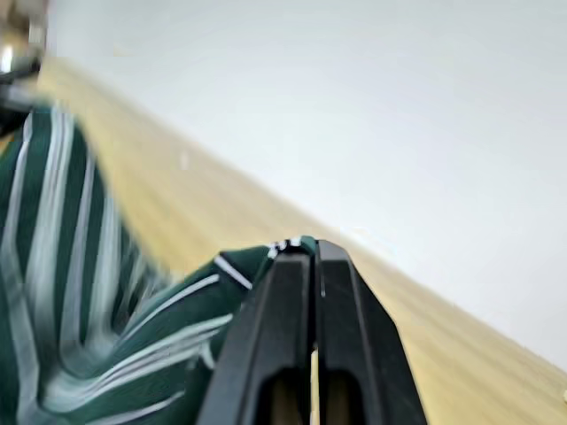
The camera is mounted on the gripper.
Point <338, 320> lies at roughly 6 centimeters from the camera.
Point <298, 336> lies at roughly 6 centimeters from the camera.
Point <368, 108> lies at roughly 65 centimeters from the camera.
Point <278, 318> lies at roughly 6 centimeters from the camera.
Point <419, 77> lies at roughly 58 centimeters from the camera.
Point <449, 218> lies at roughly 59 centimeters from the camera.
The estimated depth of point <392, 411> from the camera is 5 centimeters.
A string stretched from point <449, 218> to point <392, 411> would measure 64 centimeters.
